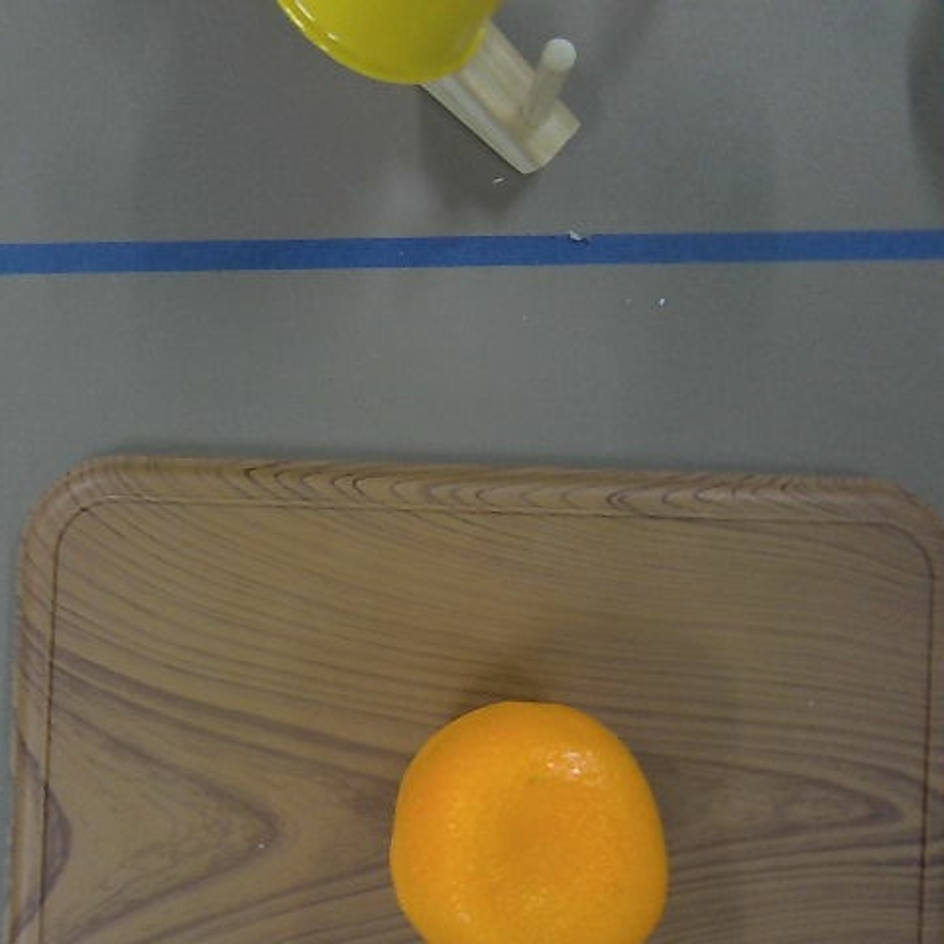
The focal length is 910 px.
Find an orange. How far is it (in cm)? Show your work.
Position in the image: (526, 826)
Opposite edges: (394, 823), (659, 823)
Span in pixels = 659 - 394 = 265 px
Actual span ~ 7.0 cm
Distance = focal length * actual span / span in pixels = 910 * 7.0 / 265 = 24.0 cm
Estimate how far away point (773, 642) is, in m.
0.290
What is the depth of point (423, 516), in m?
0.288
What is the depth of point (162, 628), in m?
0.286
